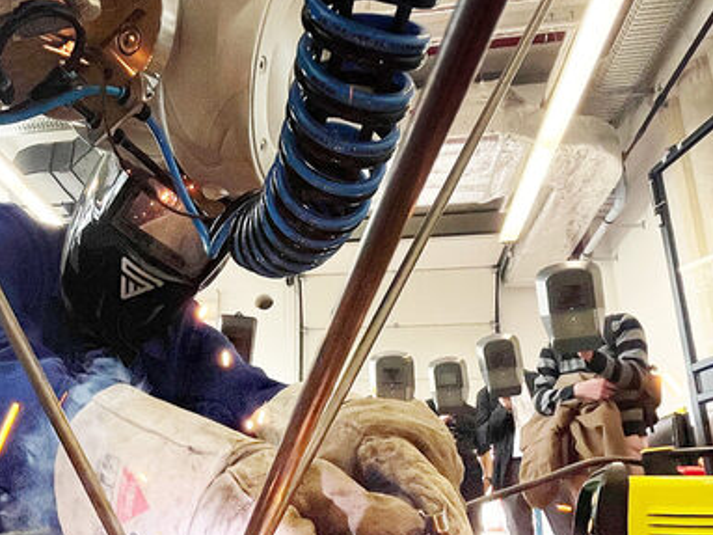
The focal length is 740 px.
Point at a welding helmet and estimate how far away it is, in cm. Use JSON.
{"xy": [131, 260], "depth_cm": 86.7}
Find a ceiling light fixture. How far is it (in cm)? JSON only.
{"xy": [566, 96], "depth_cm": 264.3}
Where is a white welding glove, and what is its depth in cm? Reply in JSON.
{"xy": [215, 507], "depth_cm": 57.0}
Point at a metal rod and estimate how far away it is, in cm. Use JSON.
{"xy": [28, 368], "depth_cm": 44.9}
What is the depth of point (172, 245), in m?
0.855
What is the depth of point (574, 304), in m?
2.439
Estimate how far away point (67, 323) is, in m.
0.949
